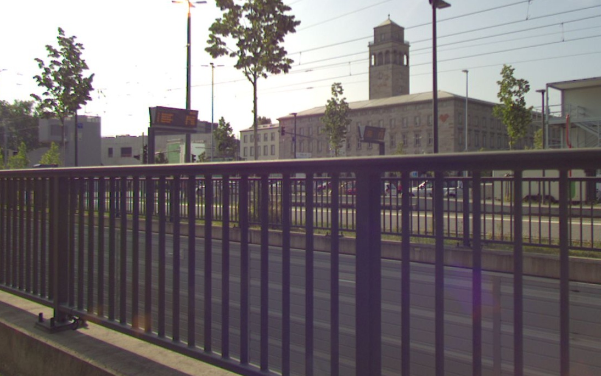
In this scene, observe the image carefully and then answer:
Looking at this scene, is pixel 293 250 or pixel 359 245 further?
pixel 293 250

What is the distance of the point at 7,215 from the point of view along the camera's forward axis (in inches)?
167

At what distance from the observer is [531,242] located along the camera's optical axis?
7.17 m

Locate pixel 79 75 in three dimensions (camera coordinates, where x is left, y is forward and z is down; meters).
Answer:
(8.12, 20.15, -4.03)

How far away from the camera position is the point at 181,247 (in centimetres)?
1205

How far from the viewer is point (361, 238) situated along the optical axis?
9163 mm

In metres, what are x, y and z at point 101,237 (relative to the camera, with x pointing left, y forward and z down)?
(5.22, 14.48, 1.27)

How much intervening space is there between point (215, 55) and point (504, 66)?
16.5m

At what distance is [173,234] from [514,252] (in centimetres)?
776

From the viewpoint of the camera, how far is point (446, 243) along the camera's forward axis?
9339 millimetres

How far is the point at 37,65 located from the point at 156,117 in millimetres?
5352

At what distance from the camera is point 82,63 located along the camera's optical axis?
1947 cm

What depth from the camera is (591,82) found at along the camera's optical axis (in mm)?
38228

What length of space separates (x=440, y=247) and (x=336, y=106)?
75.8 feet

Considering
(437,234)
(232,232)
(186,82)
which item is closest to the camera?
(437,234)

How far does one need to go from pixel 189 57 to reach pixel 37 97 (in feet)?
73.4

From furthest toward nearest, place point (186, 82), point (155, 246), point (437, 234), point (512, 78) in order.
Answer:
1. point (186, 82)
2. point (512, 78)
3. point (155, 246)
4. point (437, 234)

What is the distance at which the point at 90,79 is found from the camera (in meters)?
20.1

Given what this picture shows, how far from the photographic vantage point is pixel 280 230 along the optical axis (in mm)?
11685

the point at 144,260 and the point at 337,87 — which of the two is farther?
the point at 337,87

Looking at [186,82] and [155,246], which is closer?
[155,246]

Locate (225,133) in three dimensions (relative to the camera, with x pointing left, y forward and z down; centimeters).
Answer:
(512, 3733, -360)

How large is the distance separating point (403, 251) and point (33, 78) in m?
15.9
